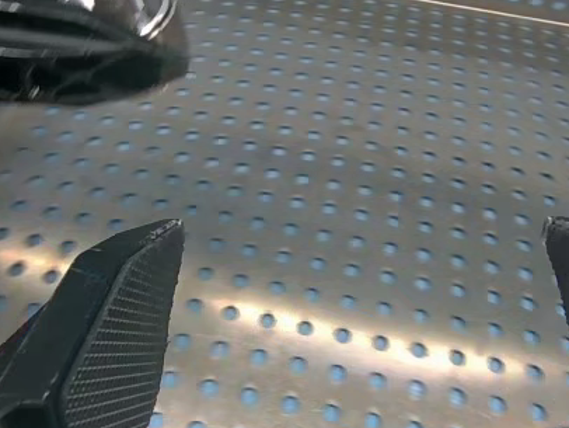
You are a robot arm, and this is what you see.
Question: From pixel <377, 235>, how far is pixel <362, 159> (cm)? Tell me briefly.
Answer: About 5.2 cm.

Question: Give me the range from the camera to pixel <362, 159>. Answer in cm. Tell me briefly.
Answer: 31.2 cm or so.

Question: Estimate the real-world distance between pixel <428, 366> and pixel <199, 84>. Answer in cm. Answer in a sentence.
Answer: The distance is about 20.9 cm.

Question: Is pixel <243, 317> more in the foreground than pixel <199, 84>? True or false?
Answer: true

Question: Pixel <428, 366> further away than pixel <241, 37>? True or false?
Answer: false

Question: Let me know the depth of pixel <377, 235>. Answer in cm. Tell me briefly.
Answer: Roughly 28.1 cm.

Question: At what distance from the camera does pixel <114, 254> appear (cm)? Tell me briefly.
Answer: Looks like 8.4 cm.

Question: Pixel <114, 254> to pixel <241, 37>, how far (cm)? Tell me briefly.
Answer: About 31.3 cm, straight-line.

